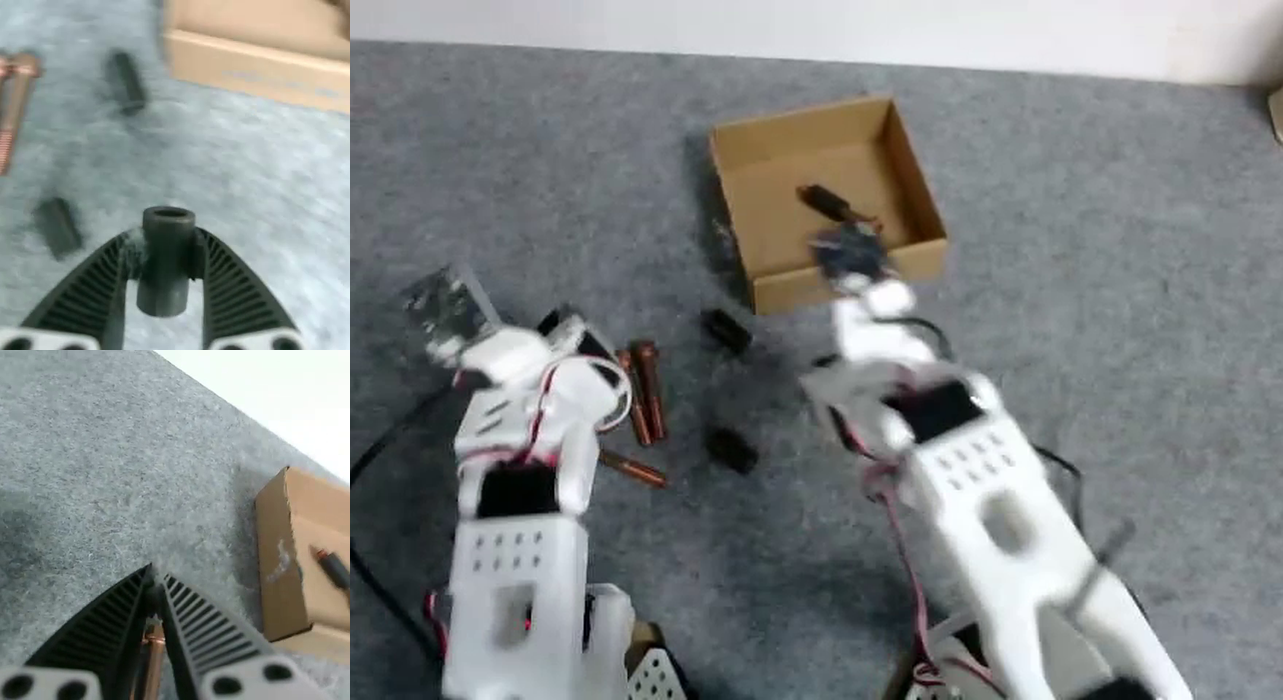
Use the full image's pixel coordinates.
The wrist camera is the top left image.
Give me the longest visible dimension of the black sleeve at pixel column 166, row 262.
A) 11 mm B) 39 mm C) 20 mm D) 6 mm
B)
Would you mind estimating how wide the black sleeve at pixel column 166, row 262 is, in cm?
1.9 cm
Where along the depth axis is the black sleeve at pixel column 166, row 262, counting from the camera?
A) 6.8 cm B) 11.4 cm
B)
